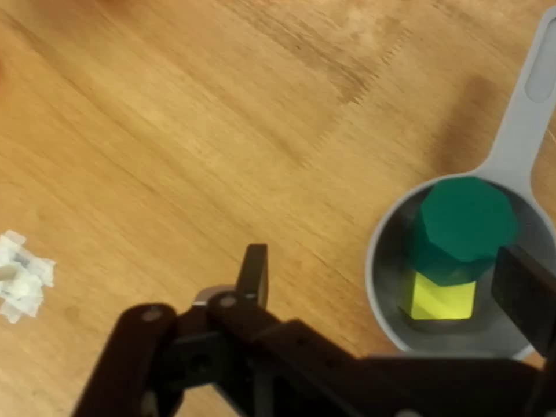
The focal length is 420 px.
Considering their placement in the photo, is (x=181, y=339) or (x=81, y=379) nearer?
(x=181, y=339)

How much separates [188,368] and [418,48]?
0.214 meters

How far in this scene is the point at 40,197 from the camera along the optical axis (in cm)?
26.1

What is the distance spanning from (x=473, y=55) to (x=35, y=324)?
0.985 feet

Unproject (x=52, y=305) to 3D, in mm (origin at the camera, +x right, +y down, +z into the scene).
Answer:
(-132, 57, 258)

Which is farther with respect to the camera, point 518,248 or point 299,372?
point 518,248

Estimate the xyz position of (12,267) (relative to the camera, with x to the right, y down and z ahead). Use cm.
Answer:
(-15.5, 3.5, 25.8)

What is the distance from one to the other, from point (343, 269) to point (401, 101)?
10.3cm

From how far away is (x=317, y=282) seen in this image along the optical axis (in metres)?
0.244

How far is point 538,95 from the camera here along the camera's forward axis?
7.10 inches

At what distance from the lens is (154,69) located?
0.257 meters

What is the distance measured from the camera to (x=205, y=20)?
0.255 meters

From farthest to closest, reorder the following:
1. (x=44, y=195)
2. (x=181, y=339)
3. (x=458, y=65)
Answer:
(x=44, y=195) > (x=458, y=65) > (x=181, y=339)

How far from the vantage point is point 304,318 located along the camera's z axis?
24.4cm

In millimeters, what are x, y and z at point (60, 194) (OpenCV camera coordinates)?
(-129, -8, 260)

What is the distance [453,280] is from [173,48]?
20.2cm

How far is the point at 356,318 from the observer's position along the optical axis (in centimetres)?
24.1

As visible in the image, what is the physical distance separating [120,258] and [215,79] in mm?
119

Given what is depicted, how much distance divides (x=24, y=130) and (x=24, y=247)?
0.070 metres

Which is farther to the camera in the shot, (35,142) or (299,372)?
(35,142)

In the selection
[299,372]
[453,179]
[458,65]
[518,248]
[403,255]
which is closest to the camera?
[299,372]

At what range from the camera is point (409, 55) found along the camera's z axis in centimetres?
24.3

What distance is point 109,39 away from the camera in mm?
260
